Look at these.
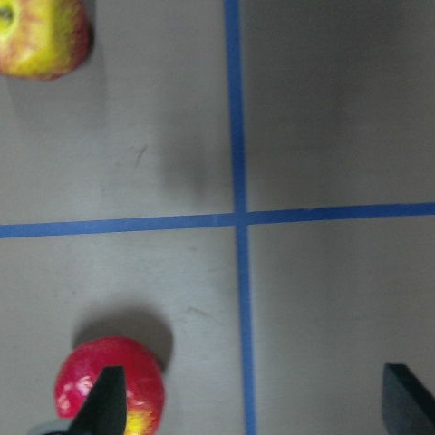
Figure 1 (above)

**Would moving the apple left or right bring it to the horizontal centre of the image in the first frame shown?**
right

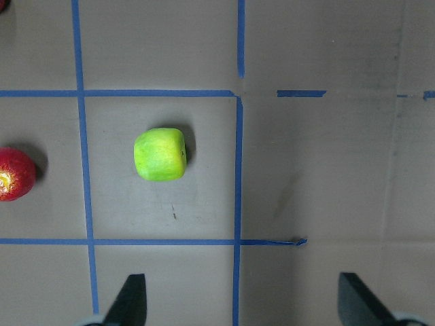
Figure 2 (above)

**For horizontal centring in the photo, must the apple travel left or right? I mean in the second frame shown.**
right

